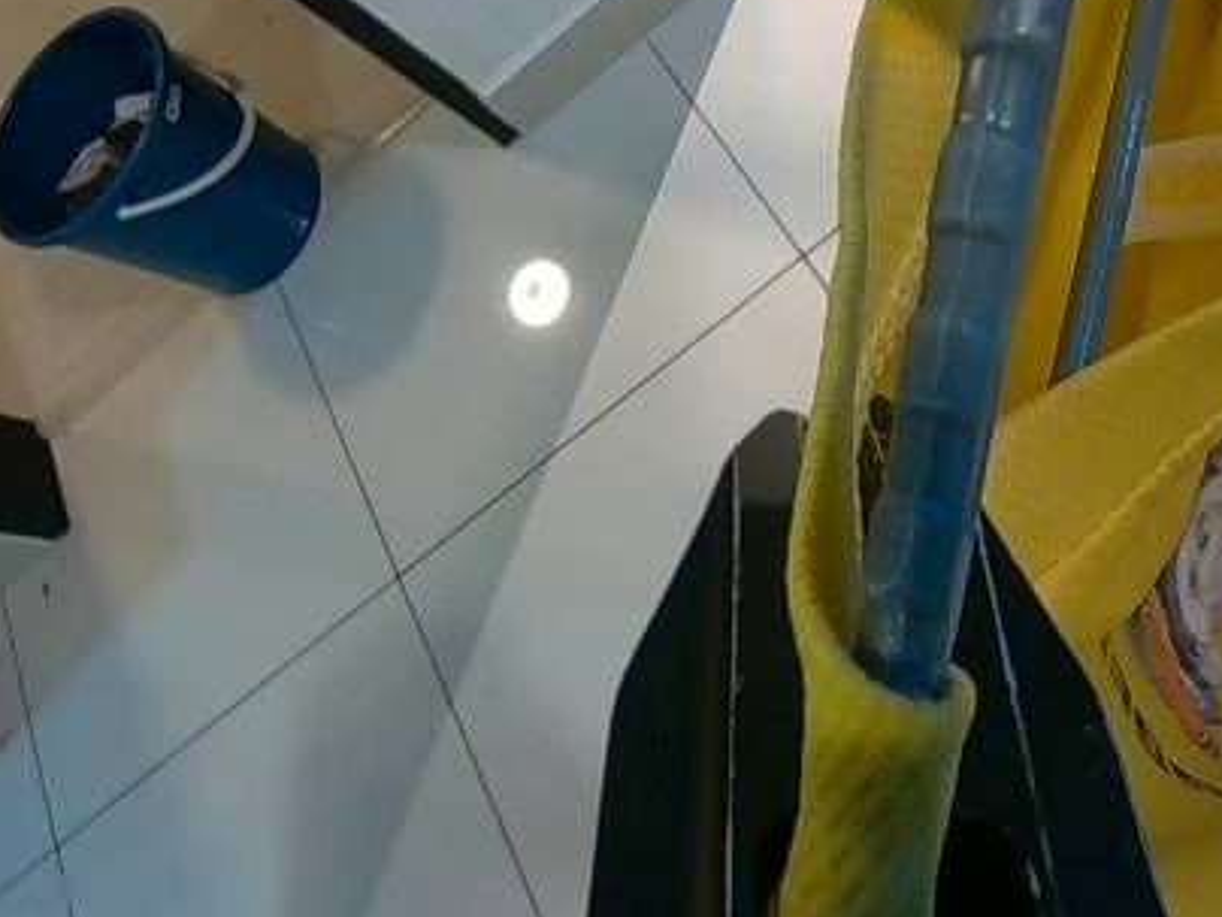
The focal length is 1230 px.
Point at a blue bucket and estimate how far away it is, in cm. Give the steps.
Pixel: (179, 204)
Edges: (132, 261), (182, 58)
Size in pixels = sqrt((182 - 132)^2 + (261 - 58)^2) = 209 px
Physical size ≈ 22.3 cm
Depth = focal length * physical size / size in pixels = 1230 * 22.3 / 209 = 131.2 cm
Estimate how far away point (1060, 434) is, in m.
0.110
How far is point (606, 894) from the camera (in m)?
0.064
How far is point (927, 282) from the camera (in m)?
0.064
